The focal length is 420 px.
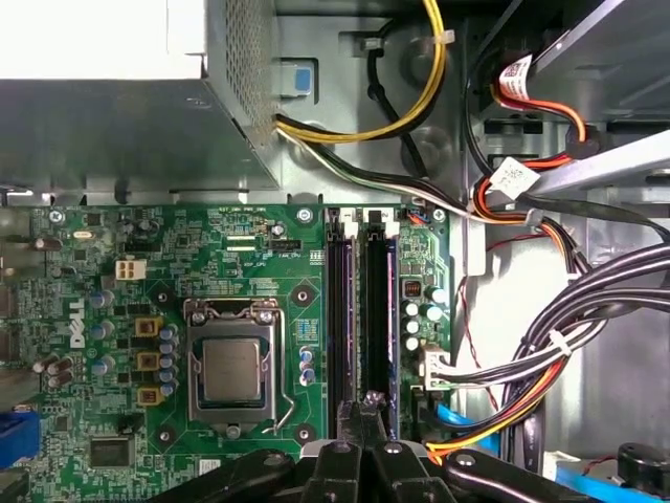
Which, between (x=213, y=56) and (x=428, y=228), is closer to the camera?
(x=213, y=56)

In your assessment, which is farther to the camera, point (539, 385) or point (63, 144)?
point (539, 385)

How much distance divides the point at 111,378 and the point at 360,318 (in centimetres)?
13.9

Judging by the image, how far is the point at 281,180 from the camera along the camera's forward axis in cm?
22.7

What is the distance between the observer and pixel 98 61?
8.2 centimetres

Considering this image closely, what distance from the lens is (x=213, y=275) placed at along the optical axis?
22.4 centimetres

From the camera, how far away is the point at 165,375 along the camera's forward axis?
21.5 centimetres

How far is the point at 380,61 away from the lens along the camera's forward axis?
0.775 ft

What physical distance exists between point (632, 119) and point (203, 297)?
0.845 feet

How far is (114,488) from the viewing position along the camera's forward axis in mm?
222

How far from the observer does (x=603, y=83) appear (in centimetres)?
18.0

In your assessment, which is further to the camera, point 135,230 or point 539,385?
point 135,230

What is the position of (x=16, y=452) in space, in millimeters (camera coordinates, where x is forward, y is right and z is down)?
(206, -159, 98)

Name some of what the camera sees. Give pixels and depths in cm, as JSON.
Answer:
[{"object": "square processor socket", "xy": [231, 369], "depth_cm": 21.8}, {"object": "green motherboard", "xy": [116, 315], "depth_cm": 22.2}]

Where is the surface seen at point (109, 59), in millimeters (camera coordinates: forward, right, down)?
(82, -45, -39)

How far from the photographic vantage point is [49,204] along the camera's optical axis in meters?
0.227

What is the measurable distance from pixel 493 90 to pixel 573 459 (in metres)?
0.173

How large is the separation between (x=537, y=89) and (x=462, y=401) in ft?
0.551
